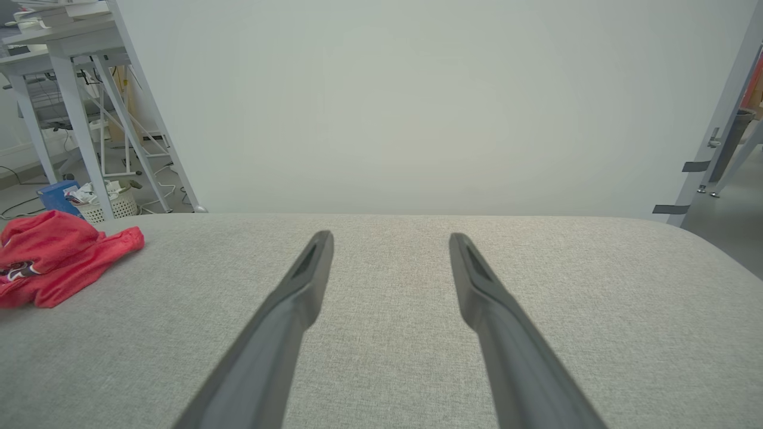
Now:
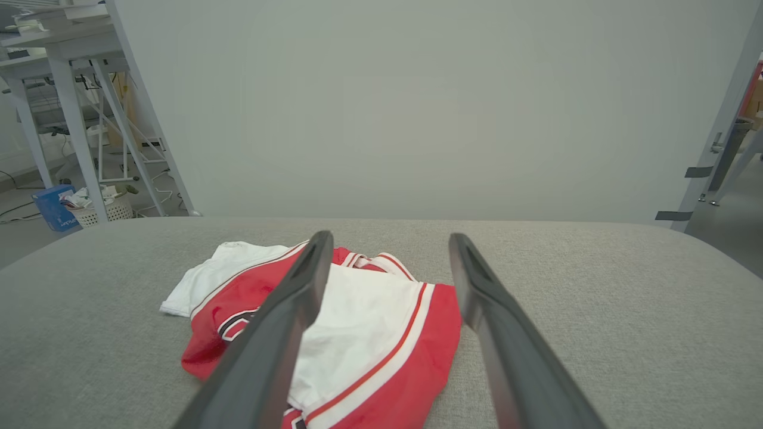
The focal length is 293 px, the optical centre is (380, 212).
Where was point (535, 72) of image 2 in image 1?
[535, 68]
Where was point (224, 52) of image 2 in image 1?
[226, 49]
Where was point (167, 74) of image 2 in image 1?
[170, 71]
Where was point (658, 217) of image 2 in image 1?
[655, 210]
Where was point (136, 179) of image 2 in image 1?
[138, 173]
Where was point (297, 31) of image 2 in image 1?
[299, 28]
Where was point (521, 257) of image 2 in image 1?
[519, 252]
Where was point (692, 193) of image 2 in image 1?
[689, 187]
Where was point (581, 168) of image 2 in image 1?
[580, 163]
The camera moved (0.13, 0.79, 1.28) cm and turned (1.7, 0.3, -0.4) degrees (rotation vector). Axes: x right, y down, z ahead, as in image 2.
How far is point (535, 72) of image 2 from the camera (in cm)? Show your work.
Match in image 1: (535, 68)
Lens distortion: small
Corrected for the turn = (535, 68) rotated by (-1.7, -0.3, 0.4) degrees = (532, 80)
Parallax in y = 80 - 72 = 8 px, too small to triangulate
Depth by eye: about 49.7 cm
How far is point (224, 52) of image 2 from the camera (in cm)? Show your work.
Match in image 1: (226, 49)
Lens distortion: small
Corrected for the turn = (226, 49) rotated by (-1.7, -0.3, 0.4) degrees = (228, 59)
Parallax in y = 59 - 52 = 7 px, too small to triangulate
Depth by eye: about 59.8 cm
